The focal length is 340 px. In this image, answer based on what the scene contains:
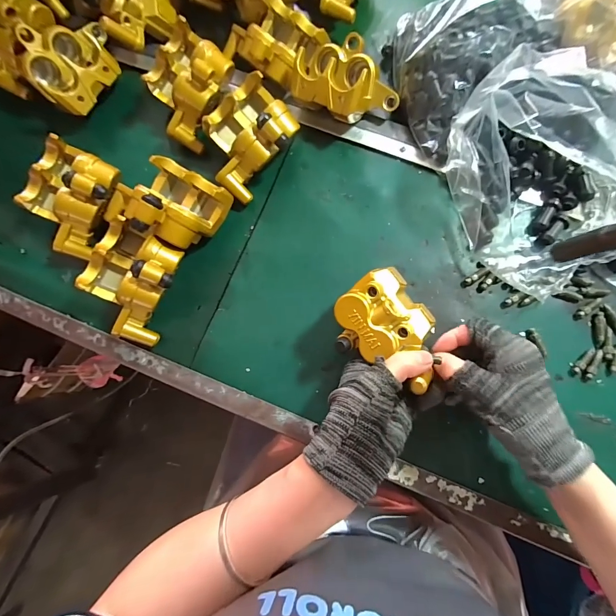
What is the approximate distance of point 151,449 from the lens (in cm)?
112.1

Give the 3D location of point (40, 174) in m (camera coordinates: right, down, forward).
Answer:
(-0.244, -0.124, 0.327)

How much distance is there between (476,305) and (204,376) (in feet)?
0.859

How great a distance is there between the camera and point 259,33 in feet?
1.070

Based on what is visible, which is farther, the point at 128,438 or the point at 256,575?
the point at 128,438

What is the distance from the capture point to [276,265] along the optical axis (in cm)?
33.3

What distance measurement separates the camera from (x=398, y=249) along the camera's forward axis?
319 mm

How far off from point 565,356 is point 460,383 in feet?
0.474

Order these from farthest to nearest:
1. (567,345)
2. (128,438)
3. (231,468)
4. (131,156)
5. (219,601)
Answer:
1. (128,438)
2. (231,468)
3. (131,156)
4. (567,345)
5. (219,601)

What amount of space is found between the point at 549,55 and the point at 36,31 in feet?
1.585

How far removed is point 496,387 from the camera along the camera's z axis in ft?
0.708

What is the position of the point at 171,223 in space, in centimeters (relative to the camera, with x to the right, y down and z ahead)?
(-11.6, -7.4, 29.8)

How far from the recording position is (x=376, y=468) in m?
0.223

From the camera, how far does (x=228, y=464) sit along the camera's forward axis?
1.527 feet

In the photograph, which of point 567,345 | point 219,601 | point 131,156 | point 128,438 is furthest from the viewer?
point 128,438

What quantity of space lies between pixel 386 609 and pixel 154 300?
0.277 meters

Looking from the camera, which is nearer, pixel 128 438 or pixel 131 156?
pixel 131 156

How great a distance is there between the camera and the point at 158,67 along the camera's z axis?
13.16 inches

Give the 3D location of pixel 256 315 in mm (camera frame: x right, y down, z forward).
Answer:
(-48, 6, 327)

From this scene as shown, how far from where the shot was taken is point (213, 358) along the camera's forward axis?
32.4 cm

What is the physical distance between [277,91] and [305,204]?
0.402 feet

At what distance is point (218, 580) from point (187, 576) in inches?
0.91

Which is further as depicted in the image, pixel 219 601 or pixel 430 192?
pixel 430 192
